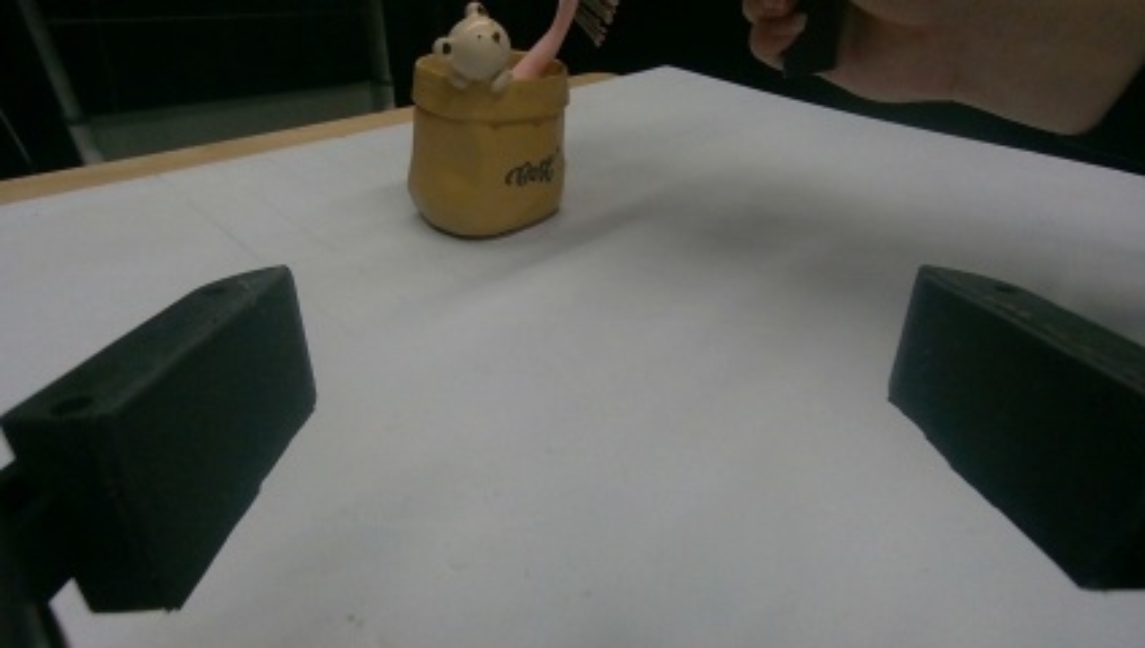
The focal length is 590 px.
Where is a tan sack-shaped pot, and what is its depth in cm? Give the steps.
Location: (487, 163)
Opposite edges: (413, 143), (564, 152)
Span in pixels = √((564 − 413)² + (152 − 143)²) = 151 px
Physical span ≈ 7.6 cm
Depth = focal length × physical span ÷ span in pixels = 590 × 7.6 ÷ 151 = 29.7 cm
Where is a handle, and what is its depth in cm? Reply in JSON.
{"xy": [814, 52], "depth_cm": 26.4}
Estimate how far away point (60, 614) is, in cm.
12.0
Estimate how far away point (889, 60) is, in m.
0.26
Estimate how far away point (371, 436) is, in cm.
18.5
